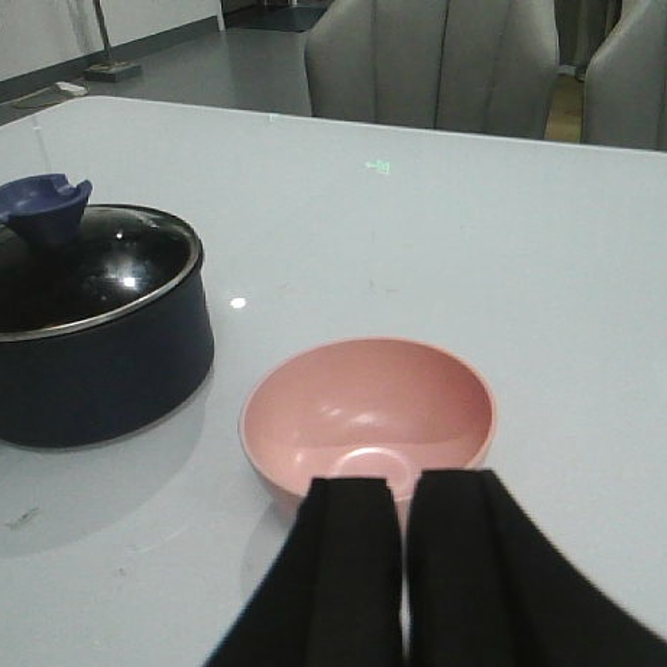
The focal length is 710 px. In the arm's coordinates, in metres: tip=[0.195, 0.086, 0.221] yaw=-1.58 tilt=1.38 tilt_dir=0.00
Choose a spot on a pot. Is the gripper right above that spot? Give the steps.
Pot: pixel (70, 324)
Going straight down, the gripper lands at: (403, 526)
Error right in the picture ≈ -0.184 m
Error up in the picture ≈ 0.251 m
Picture right, in the arm's axes = (cos(yaw), sin(yaw)) = (cos(-1.58), sin(-1.58)) = (-0.009, -1.000)
Picture up, in the arm's axes = (-sin(yaw), cos(yaw)) = (1.000, -0.009)
Move = error right × picture right + error up × picture up = -0.184 × (-0.009, -1.000) + 0.251 × (1.000, -0.009) = (0.253, 0.182) m
Target = tip + move = (0.195, 0.086) + (0.253, 0.182) = (0.448, 0.268) m
Distance to move = √(0.253² + 0.182²) = 0.312 m
Lined up (within 0.02 m)? 0.312 ≥ 0.02, so no
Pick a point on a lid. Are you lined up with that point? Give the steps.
Lid: pixel (0, 288)
Going straight down, the gripper lands at: (403, 526)
Error right in the picture ≈ -0.239 m
Error up in the picture ≈ 0.289 m
Picture right, in the arm's axes = (cos(yaw), sin(yaw)) = (cos(-1.58), sin(-1.58)) = (-0.009, -1.000)
Picture up, in the arm's axes = (-sin(yaw), cos(yaw)) = (1.000, -0.009)
Move = error right × picture right + error up × picture up = -0.239 × (-0.009, -1.000) + 0.289 × (1.000, -0.009) = (0.291, 0.236) m
Target = tip + move = (0.195, 0.086) + (0.291, 0.236) = (0.486, 0.322) m
Distance to move = √(0.291² + 0.236²) = 0.375 m
Lined up (within 0.02 m)? 0.375 ≥ 0.02, so no
